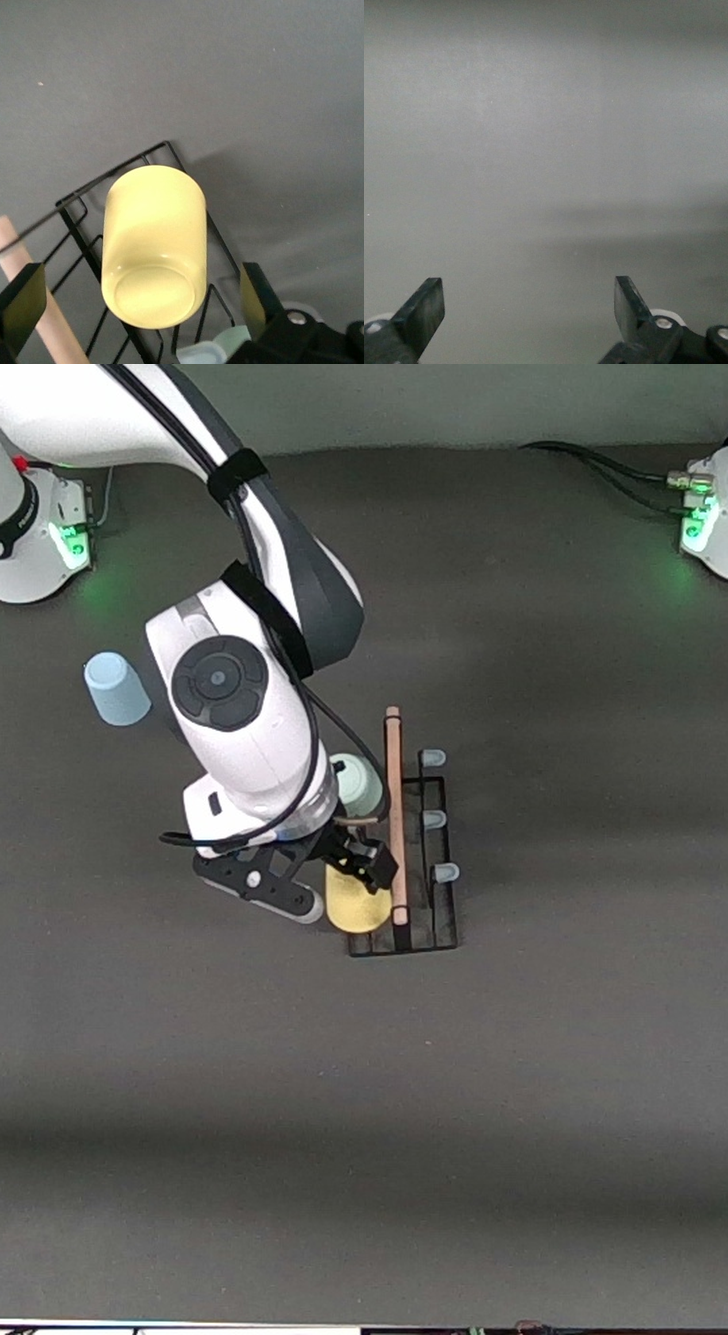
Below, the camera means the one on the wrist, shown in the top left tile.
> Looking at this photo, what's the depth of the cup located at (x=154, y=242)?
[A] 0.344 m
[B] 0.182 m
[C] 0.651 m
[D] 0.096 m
B
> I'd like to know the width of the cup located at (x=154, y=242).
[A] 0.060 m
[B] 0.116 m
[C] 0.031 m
A
